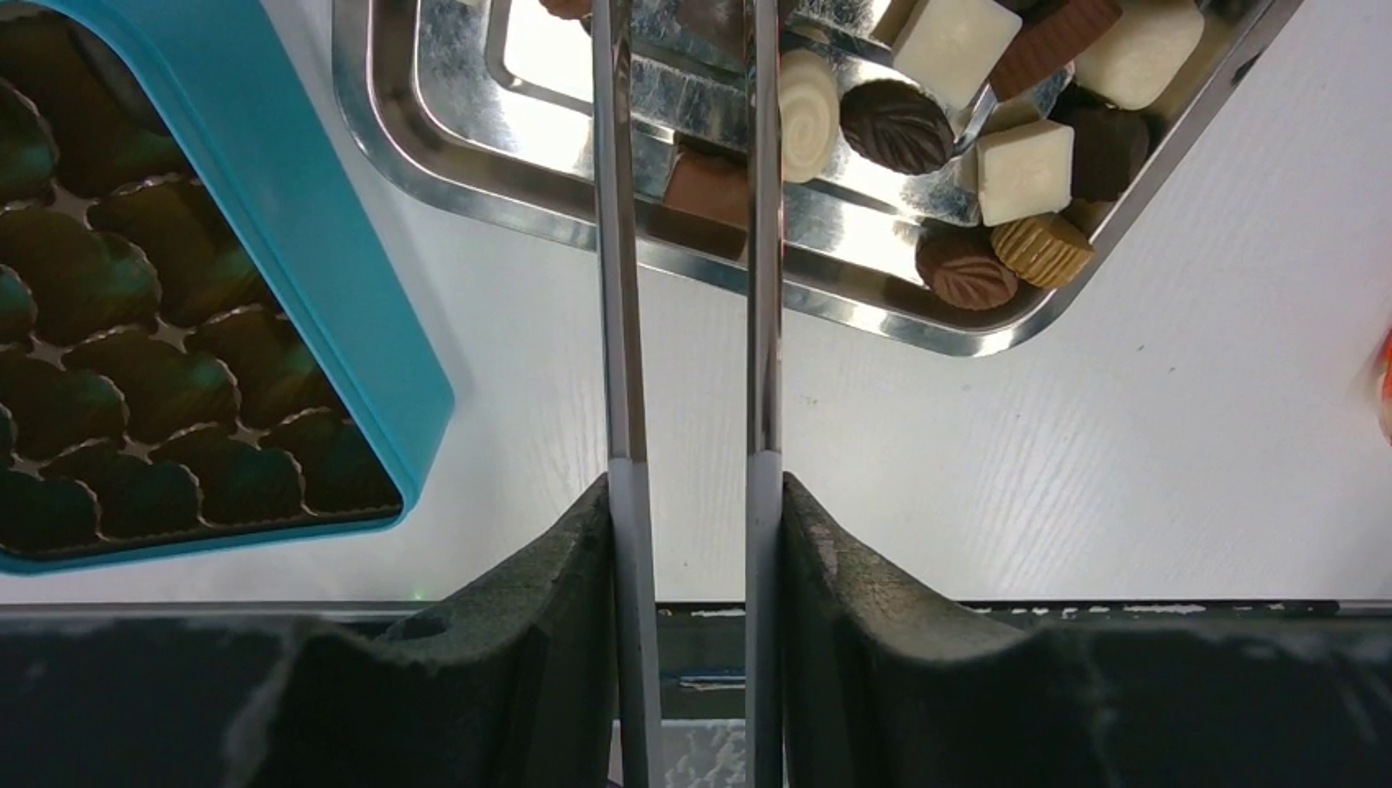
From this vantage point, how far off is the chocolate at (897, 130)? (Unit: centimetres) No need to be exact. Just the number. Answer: 22
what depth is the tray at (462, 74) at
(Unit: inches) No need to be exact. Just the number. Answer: 9
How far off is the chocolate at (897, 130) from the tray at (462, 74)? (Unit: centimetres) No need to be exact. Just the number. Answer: 13
